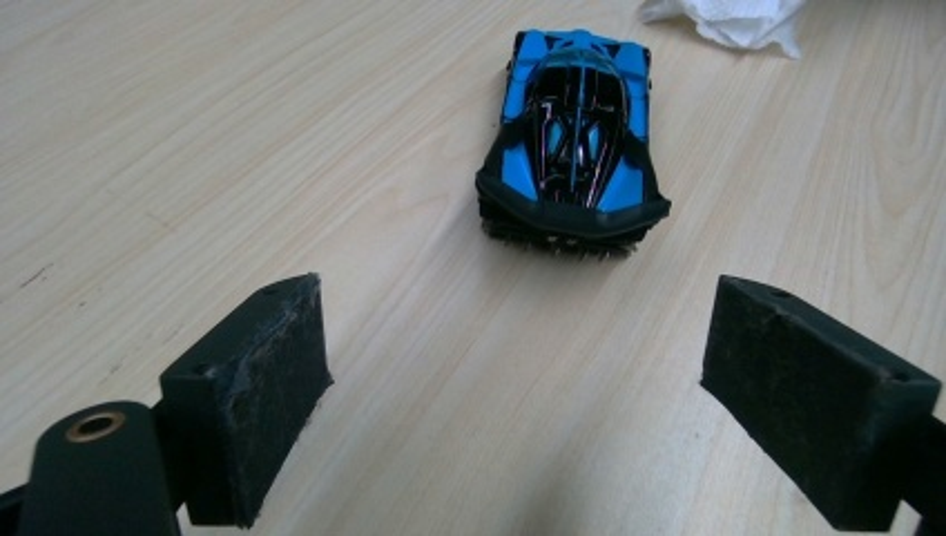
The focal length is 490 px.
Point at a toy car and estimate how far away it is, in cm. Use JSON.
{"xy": [565, 179], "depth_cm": 17.9}
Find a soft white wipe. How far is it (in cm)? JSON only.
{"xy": [744, 23], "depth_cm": 27.2}
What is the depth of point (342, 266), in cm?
19.1
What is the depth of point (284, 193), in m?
0.212
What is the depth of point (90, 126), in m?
0.236
